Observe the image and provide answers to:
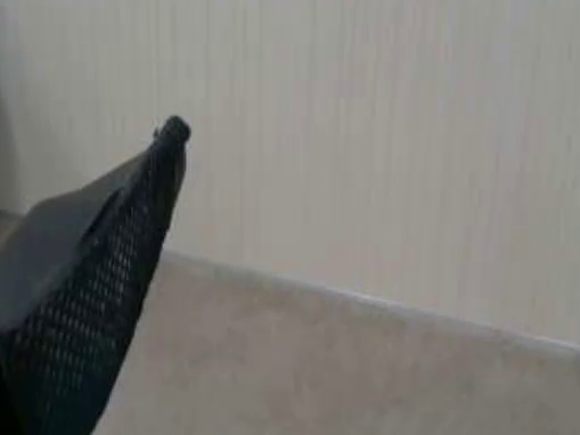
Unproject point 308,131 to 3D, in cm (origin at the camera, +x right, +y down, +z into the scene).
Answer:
(3.3, -10.6, 93.0)

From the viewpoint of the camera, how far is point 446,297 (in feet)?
3.03

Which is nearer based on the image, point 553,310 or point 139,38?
point 553,310

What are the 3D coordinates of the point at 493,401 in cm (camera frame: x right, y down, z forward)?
(29.4, 20.0, 78.5)

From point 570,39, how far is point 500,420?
42.2cm

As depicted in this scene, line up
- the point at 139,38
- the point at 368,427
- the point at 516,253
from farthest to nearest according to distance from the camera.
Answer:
the point at 139,38 > the point at 516,253 > the point at 368,427

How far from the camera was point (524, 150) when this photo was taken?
0.82 m

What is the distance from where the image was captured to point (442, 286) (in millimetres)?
921

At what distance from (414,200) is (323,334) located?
0.22m

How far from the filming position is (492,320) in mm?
906

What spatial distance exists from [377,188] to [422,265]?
0.406 feet

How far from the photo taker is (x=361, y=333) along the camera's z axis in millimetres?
910

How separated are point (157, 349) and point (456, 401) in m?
0.44

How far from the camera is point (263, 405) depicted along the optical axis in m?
0.79

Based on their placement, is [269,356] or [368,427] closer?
[368,427]

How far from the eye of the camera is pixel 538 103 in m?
0.79

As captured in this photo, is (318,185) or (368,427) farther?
(318,185)

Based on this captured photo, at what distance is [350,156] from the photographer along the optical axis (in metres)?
0.92

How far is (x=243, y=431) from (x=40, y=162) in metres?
0.61

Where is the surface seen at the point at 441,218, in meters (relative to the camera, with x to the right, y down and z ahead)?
(0.247, 0.002, 0.890)

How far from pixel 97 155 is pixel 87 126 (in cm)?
4.2

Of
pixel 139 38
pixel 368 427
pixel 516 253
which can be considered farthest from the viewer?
pixel 139 38

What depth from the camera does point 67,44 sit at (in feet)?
3.41
